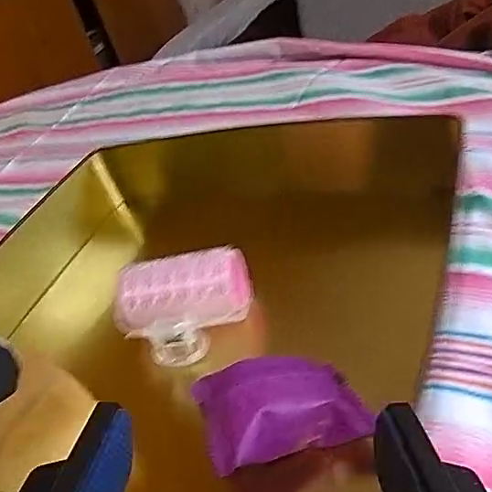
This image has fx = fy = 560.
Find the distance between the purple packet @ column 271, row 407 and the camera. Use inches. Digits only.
7.9

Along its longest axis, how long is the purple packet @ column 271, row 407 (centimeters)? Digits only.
5.8

